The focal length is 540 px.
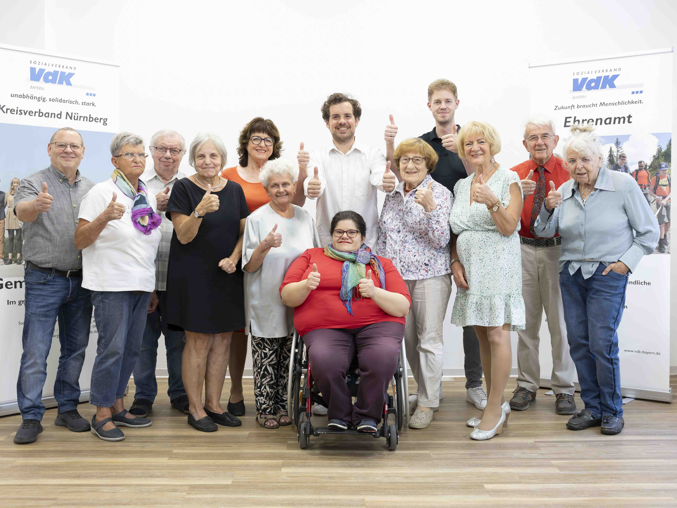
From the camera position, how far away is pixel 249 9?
458 cm

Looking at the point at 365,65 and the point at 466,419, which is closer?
the point at 466,419

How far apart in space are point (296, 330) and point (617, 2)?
3.90m

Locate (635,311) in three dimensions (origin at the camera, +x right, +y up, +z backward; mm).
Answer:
(2116, -411, -3905)

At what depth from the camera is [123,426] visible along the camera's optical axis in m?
3.24

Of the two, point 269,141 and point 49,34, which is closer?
point 269,141

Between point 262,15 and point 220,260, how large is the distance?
2.56 m

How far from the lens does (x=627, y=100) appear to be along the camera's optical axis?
3.87 metres

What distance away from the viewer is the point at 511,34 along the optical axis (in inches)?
181

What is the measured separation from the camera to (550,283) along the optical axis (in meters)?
3.62

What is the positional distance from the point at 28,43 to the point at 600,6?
4.73 metres

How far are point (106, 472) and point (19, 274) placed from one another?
5.32 feet

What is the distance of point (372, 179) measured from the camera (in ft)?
10.7

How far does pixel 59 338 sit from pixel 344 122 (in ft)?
7.54

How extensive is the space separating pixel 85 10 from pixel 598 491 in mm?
4925

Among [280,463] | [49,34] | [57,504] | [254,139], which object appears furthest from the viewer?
[49,34]

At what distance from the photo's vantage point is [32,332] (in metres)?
3.09

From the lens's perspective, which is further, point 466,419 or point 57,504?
point 466,419

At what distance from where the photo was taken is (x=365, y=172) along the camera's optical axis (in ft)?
10.8

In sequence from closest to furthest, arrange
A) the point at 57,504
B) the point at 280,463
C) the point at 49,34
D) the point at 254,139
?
the point at 57,504 → the point at 280,463 → the point at 254,139 → the point at 49,34

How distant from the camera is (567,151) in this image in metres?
3.19

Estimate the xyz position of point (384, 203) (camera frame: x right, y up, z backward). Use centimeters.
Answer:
(28, 31, -332)

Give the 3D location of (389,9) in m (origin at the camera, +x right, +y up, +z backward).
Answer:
(0.43, 2.07, -4.61)
